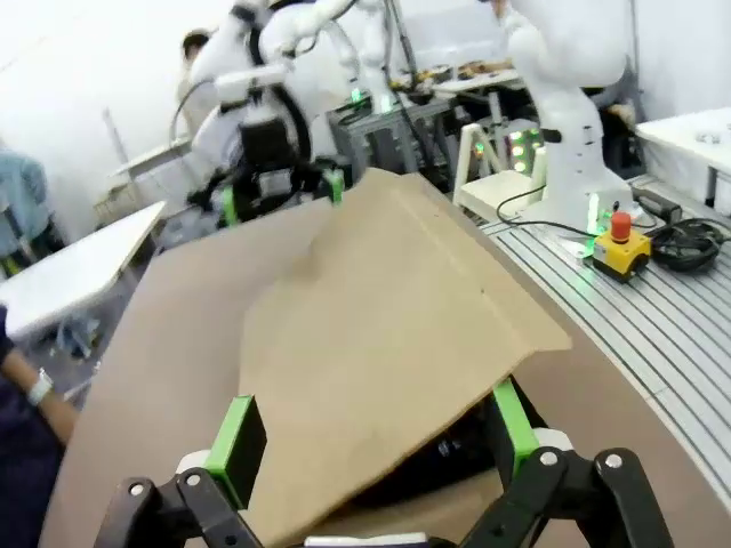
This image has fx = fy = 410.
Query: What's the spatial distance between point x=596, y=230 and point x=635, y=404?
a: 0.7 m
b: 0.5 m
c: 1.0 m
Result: b: 0.5 m
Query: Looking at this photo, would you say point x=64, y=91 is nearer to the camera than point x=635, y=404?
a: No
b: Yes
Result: a: No
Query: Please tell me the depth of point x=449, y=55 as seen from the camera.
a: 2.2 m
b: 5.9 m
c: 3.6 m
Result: a: 2.2 m
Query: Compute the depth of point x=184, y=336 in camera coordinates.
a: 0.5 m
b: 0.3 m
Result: a: 0.5 m
